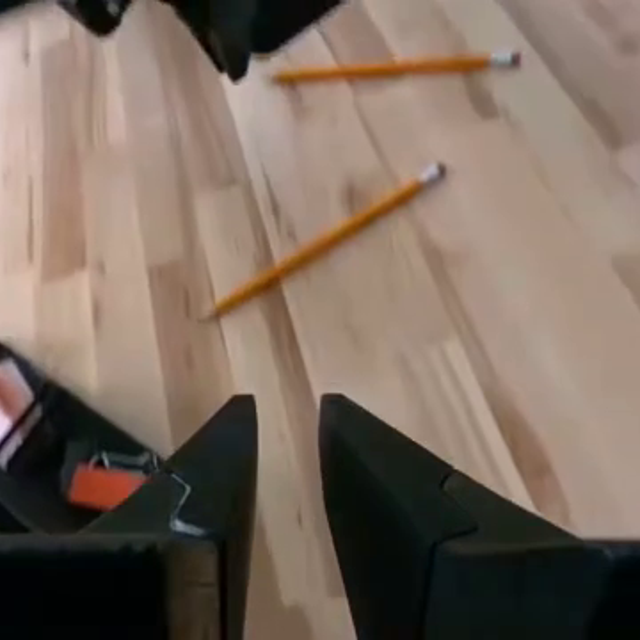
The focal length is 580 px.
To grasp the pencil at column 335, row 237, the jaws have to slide right.
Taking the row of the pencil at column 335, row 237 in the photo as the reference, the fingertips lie below it.
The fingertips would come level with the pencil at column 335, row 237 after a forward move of 11.2 inches.
